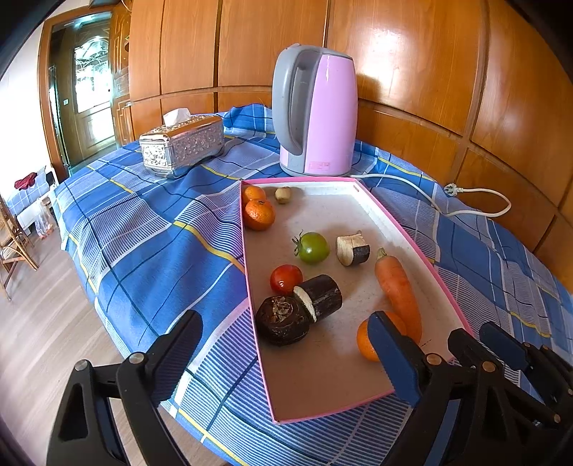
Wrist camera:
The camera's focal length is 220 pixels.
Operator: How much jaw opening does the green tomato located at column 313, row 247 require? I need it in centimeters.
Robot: 3.6
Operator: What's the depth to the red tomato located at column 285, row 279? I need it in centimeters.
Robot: 18.9
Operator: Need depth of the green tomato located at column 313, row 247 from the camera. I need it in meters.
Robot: 0.216
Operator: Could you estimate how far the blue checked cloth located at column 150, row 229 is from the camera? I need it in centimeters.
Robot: 26.2
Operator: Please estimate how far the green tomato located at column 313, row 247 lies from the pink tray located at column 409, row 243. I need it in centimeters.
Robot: 12.1
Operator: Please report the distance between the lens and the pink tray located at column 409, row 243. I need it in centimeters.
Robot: 23.1
